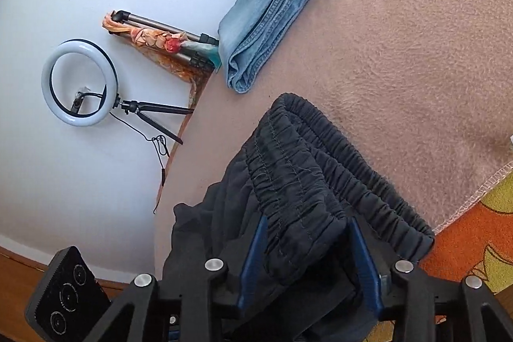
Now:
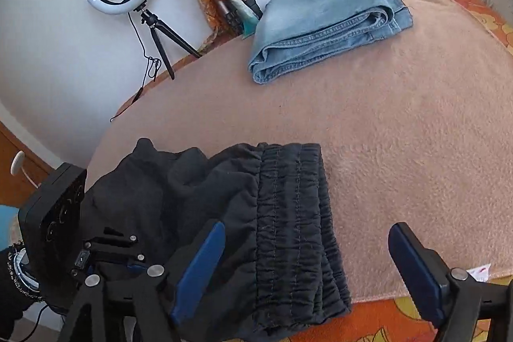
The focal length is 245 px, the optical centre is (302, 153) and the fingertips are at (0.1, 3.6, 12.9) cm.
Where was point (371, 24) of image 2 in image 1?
out of view
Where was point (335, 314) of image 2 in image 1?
[419, 254]
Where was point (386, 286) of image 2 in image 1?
[463, 191]
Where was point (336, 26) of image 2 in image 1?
[275, 0]
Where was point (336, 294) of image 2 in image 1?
[401, 226]
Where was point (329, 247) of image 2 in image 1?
[373, 184]
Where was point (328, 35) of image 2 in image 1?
[274, 12]
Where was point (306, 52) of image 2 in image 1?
[265, 38]
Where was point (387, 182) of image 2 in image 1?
[397, 85]
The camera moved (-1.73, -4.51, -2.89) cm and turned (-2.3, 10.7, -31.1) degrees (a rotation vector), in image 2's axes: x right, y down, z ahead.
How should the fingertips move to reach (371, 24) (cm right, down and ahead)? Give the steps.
Match in image 1: out of view, so can't triangulate
Depth ≈ 27.6 cm
Right of the camera ≈ 8.8 cm
Down from the camera ≈ -16.6 cm
Offset = (right, down, depth) − fingertips = (8.8, -16.6, 27.6) − (0.1, 3.6, 12.9) = (8.7, -20.2, 14.7) cm
If I closed now, would that point be between the fingertips? no
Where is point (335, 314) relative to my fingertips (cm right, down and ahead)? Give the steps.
Match in image 1: (419, 254)
Lens distortion: too large to triangulate
Depth ≈ 14.0 cm
Right of the camera ≈ 2.2 cm
Down from the camera ≈ 11.1 cm
Offset = (right, down, depth) − fingertips = (2.2, 11.1, 14.0) − (0.1, 3.6, 12.9) = (2.1, 7.5, 1.1) cm
If I closed now, would that point be between the fingertips? no
